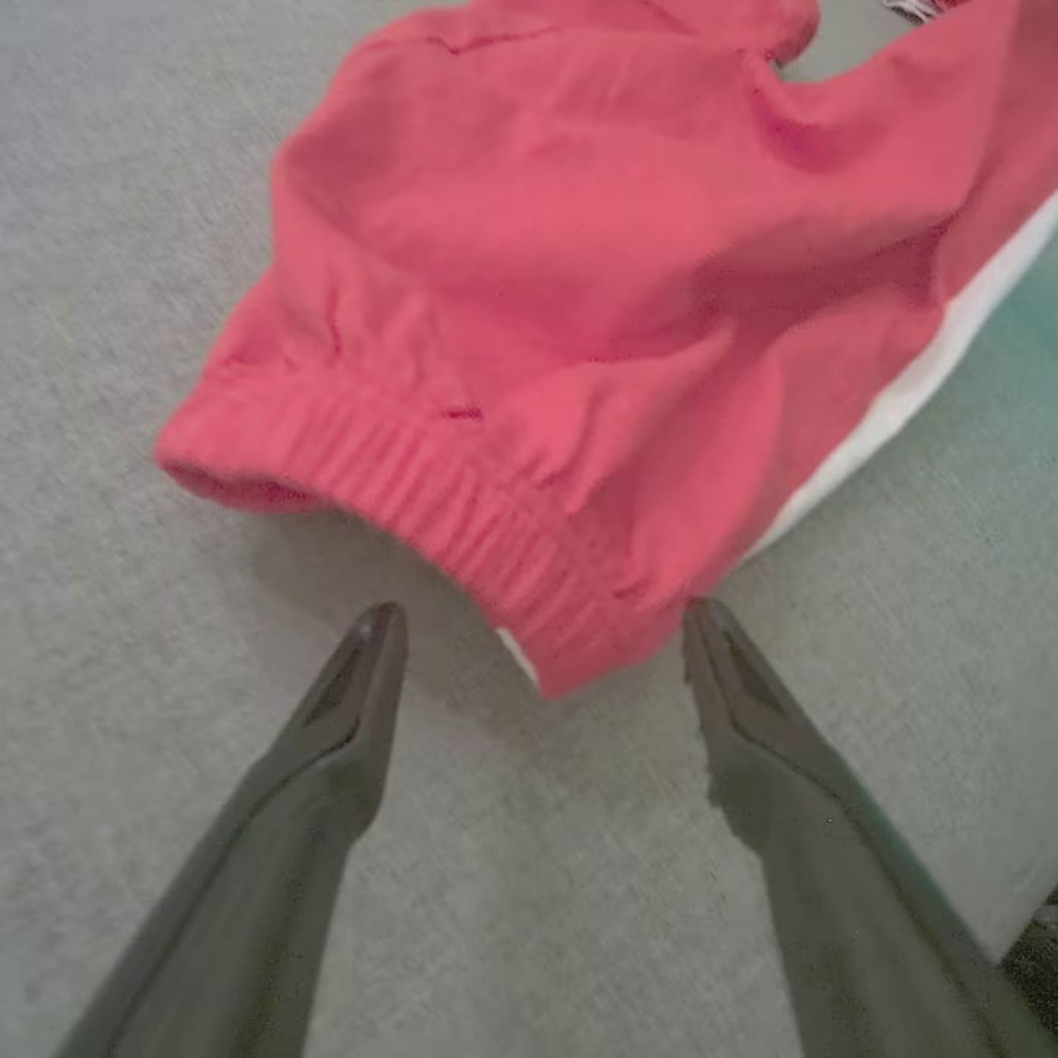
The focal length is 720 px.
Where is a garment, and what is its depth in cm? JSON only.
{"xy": [648, 262], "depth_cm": 14.8}
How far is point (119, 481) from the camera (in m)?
0.14
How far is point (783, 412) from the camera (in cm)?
16.0
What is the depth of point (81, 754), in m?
0.12
